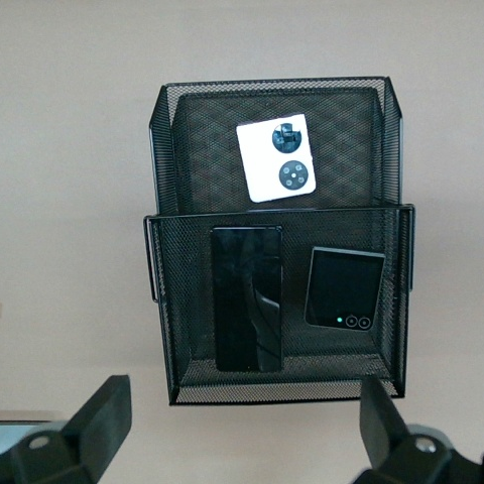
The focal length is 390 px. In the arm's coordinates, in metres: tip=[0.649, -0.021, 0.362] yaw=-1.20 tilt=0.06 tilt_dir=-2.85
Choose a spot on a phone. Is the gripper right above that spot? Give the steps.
Phone: at (246, 252)
Spot straight below the gripper: (262, 264)
Offset right in the image: about -0.016 m
Offset up in the image: about 0.012 m
Image right, in the arm's axes = (cos(yaw), sin(yaw)) = (cos(-1.20), sin(-1.20)) = (0.362, -0.932)
Image up, in the arm's axes = (-sin(yaw), cos(yaw)) = (0.932, 0.362)
Move = offset right * image right + offset up * image up = -0.016 * (0.362, -0.932) + 0.012 * (0.932, 0.362) = (0.005, 0.019) m
New position = tip + move = (0.649, -0.021) + (0.005, 0.019) = (0.654, -0.002) m
Length of the move = sqrt(0.005^2 + 0.019^2) = 0.01965 m
Lined up (within 0.02 m)? 0.01965 < 0.02, so yes
